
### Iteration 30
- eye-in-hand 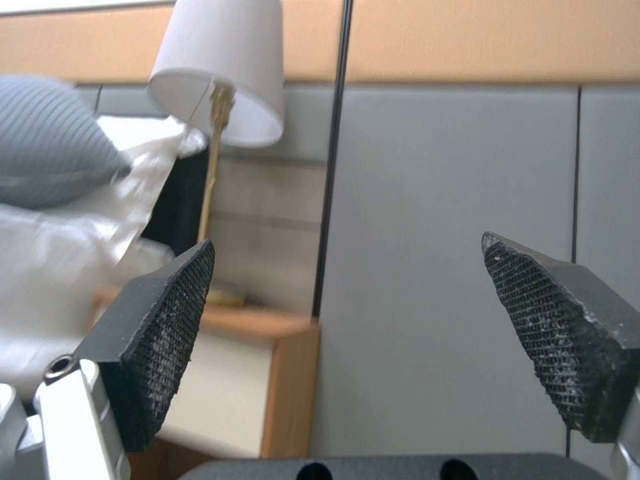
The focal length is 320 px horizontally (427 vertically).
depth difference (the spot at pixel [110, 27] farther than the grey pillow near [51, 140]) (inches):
20.2

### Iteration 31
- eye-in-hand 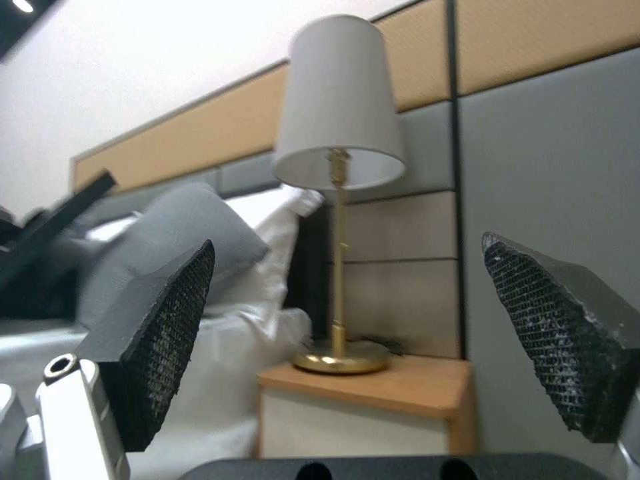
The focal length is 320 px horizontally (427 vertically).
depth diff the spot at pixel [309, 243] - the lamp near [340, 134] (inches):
10.8
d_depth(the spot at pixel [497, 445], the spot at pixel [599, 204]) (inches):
4.6
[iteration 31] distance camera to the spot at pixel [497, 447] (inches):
27.0
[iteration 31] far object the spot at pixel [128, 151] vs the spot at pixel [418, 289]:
spot at pixel [128, 151]
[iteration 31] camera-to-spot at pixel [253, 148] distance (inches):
44.0
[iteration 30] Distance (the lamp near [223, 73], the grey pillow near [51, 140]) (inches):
11.9
